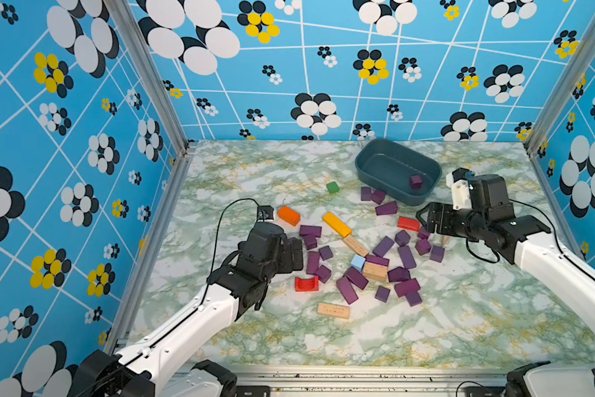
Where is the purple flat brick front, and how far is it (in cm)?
(401, 288), 91.7 cm
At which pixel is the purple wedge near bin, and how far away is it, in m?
(390, 207), 1.071 m
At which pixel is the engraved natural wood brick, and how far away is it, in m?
(353, 245), 0.976 m
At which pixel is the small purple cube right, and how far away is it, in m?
(413, 298), 0.894 m
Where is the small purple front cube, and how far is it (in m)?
(382, 294), 0.899 m
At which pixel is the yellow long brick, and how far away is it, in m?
(336, 224), 1.030 m
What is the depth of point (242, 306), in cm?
60.8
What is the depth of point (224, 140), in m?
1.247
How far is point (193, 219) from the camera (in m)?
1.048
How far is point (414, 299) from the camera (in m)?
0.894
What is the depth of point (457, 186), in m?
0.793
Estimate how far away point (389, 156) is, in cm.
118.2
